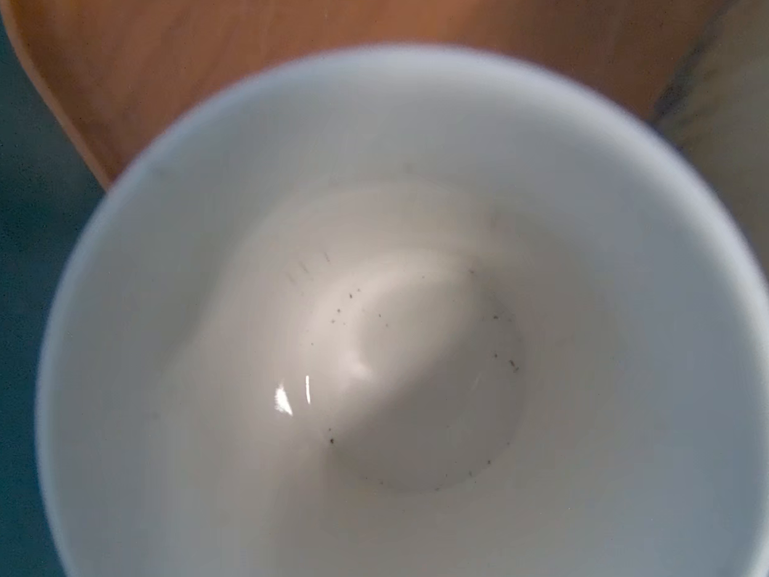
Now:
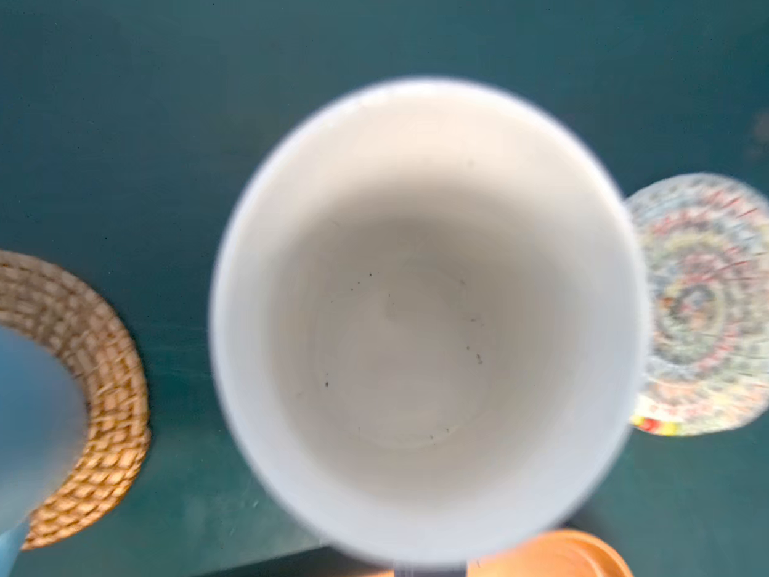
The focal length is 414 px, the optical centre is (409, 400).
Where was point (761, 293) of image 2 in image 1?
out of view
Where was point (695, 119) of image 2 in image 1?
out of view
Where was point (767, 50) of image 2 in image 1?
out of view
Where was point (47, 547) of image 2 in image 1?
out of view
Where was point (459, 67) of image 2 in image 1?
out of view
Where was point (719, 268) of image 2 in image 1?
out of view
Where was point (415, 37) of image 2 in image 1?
out of view
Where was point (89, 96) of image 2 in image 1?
out of view
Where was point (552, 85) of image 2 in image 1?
out of view
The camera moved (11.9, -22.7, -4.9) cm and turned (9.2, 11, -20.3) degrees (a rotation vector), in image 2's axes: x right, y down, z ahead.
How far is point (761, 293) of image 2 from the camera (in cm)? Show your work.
Match in image 1: out of view, so can't triangulate
Depth by eye ≈ 17.6 cm
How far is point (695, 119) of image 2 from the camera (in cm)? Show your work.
Match in image 1: out of view, so can't triangulate
Depth by eye ≈ 17.4 cm
